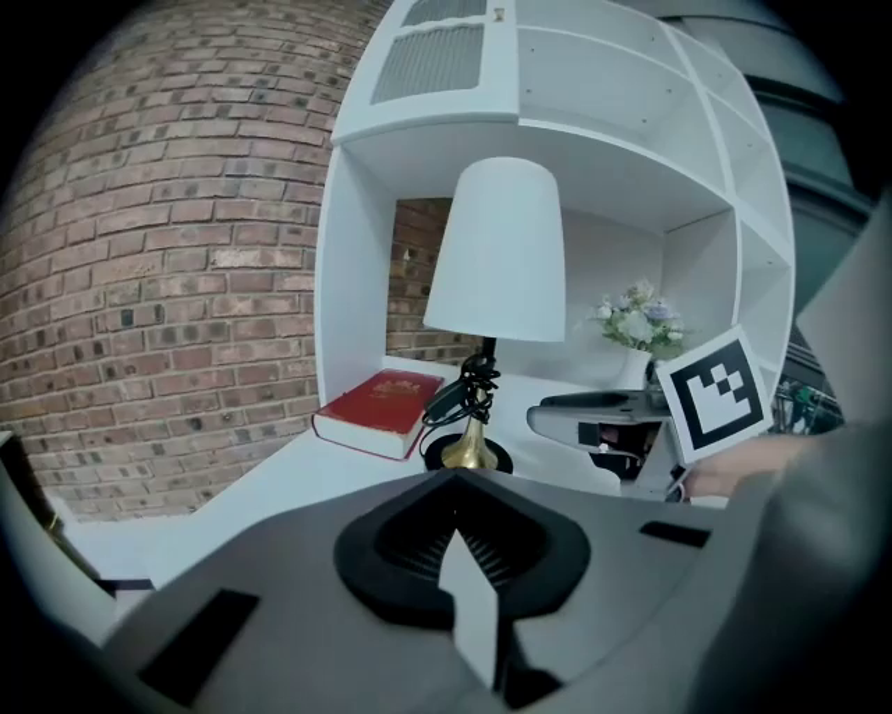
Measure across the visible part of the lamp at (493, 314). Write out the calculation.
Physical size ≈ 12.6 cm
Endpoints: (427, 312), (563, 317)
Size in pixels = sqrt((563 - 427)^2 + (317 - 312)^2) = 136 px
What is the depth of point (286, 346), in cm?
47.5
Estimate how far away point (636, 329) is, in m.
0.324
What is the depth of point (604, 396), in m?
0.182
